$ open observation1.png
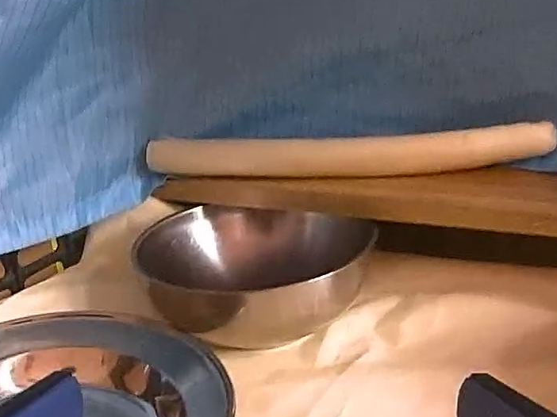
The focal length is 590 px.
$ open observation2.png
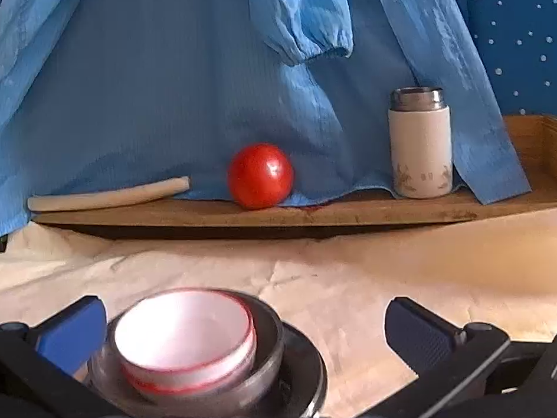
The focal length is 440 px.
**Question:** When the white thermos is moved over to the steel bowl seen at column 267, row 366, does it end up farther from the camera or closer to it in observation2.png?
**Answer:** closer

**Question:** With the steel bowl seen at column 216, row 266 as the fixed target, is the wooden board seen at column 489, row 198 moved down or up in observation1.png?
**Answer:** down

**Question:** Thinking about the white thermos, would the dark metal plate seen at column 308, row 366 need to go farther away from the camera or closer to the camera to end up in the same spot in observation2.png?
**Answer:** farther

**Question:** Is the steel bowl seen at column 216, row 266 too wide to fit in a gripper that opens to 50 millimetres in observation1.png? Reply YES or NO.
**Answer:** YES

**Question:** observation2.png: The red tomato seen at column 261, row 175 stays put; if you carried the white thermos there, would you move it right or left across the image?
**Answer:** left

